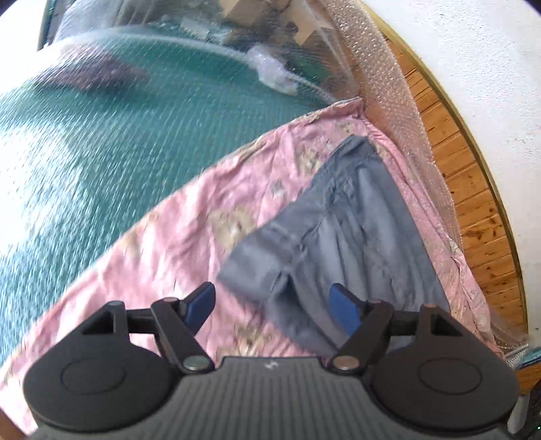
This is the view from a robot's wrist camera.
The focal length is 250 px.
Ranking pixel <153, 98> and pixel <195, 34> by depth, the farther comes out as pixel <195, 34>.
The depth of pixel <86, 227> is 0.195 m.
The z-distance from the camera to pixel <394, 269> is 0.392 m.
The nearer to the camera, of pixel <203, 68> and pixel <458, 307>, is pixel <203, 68>.
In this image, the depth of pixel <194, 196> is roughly 0.259 m.
